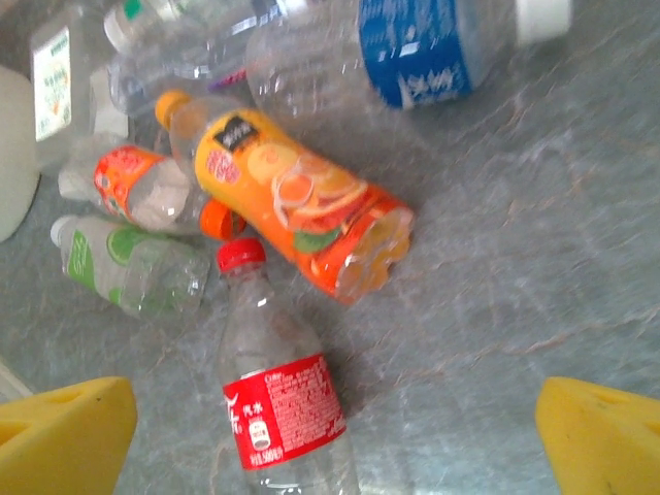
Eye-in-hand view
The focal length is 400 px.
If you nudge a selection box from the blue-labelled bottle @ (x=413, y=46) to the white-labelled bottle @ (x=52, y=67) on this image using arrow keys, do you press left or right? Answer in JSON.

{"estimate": "left"}

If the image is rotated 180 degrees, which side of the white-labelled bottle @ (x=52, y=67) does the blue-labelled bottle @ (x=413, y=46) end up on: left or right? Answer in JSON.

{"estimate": "left"}

